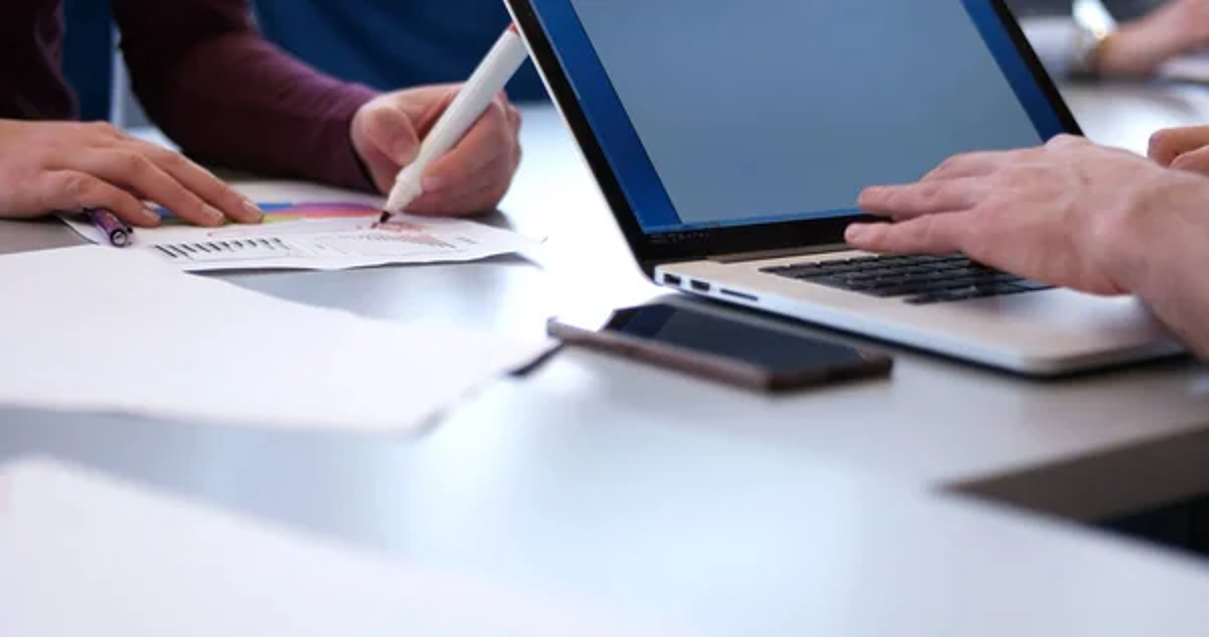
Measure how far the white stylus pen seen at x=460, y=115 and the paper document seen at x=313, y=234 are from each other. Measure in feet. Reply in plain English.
Taking depth into account, the white stylus pen seen at x=460, y=115 and the paper document seen at x=313, y=234 are 0.4 ft apart.

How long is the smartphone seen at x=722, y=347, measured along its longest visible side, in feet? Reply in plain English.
The longest visible dimension of the smartphone seen at x=722, y=347 is 0.5 ft.

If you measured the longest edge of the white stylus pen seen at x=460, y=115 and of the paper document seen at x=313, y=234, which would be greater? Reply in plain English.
Of the white stylus pen seen at x=460, y=115 and the paper document seen at x=313, y=234, the bigger one in real life is the paper document.

